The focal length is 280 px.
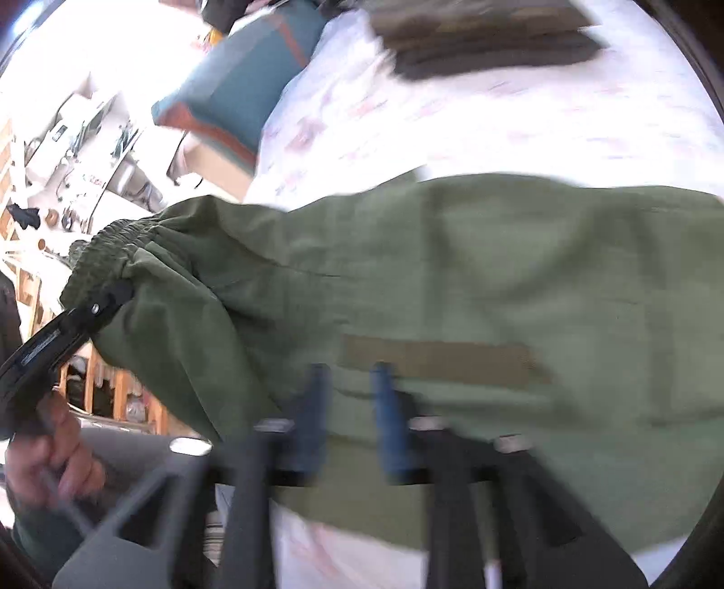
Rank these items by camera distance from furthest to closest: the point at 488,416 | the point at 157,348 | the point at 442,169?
1. the point at 442,169
2. the point at 157,348
3. the point at 488,416

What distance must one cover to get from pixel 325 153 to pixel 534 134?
0.25m

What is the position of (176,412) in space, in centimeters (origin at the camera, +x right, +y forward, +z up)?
(-12.7, 16.1, -8.0)

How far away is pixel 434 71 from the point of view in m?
0.25

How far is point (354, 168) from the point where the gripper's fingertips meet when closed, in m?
0.25

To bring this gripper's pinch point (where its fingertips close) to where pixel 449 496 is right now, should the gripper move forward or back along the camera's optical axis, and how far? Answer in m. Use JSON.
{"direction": "back", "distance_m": 0.078}

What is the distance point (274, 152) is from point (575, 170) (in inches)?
15.76

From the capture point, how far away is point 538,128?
0.607 ft

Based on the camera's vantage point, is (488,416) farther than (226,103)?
No

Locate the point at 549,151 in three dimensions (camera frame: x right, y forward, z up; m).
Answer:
(0.174, 0.176, 0.133)

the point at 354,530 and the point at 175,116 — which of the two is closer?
the point at 354,530

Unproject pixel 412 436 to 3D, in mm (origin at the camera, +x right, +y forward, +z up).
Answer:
(18, 76, -41)

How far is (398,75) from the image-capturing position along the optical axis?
0.901 feet

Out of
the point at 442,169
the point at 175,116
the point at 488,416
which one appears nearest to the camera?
the point at 488,416

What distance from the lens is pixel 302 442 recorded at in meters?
0.08

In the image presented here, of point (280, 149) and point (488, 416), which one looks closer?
point (488, 416)

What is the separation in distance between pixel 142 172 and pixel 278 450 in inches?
124.41

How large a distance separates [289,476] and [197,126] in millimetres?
453

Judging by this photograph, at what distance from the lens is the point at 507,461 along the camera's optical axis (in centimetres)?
6.0

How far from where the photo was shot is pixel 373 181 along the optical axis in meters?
0.27

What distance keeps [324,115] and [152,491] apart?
451 millimetres

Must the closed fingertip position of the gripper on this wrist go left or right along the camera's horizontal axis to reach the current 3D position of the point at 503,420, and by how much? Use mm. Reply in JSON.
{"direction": "right", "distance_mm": 82}

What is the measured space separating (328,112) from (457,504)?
17.89 inches

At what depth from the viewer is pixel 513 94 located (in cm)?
20.6

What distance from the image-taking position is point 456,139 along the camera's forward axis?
23.2cm

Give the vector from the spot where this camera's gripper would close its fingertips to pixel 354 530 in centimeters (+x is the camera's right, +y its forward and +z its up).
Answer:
(0.0, 2.9, -13.6)

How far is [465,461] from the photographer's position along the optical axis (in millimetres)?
63
